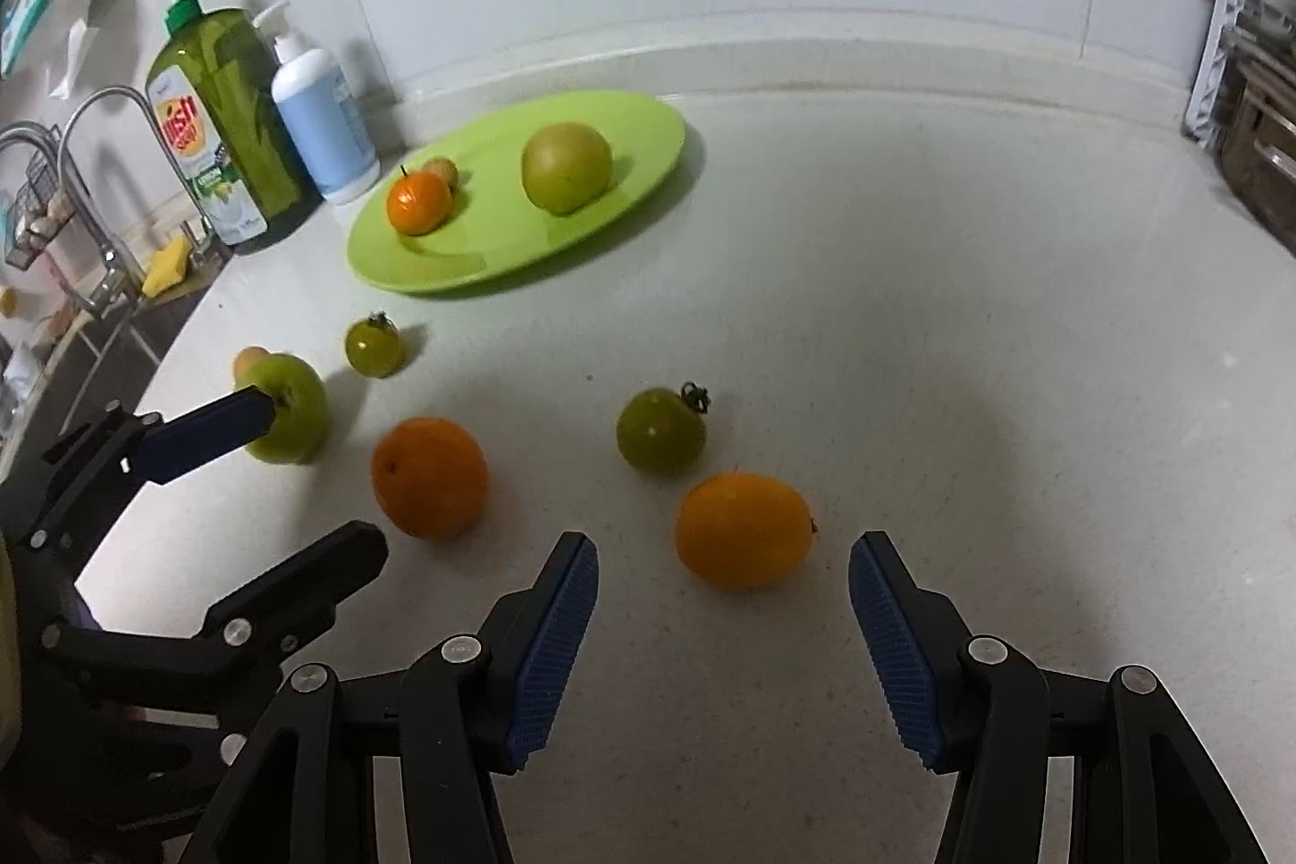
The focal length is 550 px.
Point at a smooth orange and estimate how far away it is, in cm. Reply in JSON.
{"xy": [429, 466], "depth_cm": 15.4}
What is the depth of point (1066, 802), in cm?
10.1
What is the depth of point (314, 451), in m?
0.20
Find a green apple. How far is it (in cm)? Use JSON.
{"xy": [295, 439], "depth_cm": 18.3}
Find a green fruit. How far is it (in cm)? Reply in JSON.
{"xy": [658, 430], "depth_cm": 16.8}
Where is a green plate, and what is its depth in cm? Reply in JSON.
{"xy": [493, 232], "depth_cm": 28.1}
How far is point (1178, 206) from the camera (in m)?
0.27
